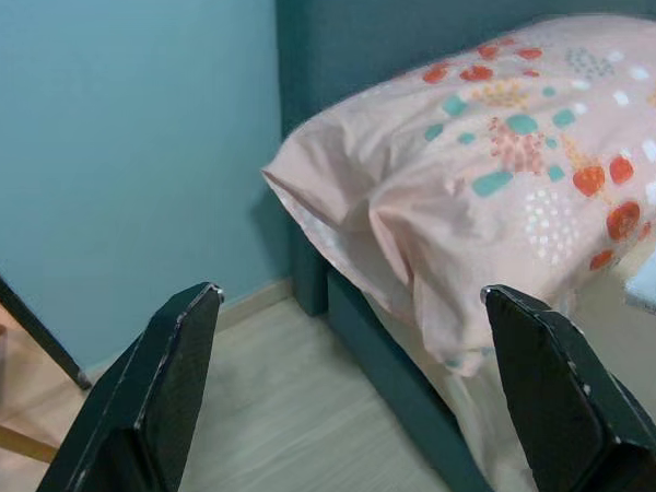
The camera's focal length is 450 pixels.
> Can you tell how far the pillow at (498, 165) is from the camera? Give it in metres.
0.442 metres.
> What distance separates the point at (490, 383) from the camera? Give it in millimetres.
I'd estimate 494 millimetres.
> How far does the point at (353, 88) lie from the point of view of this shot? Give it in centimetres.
61.3 centimetres, roughly.
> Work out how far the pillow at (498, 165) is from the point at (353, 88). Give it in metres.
My estimate is 0.257 metres.
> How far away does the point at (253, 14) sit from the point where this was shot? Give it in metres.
That's 0.563 metres.
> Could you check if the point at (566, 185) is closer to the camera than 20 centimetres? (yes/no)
no
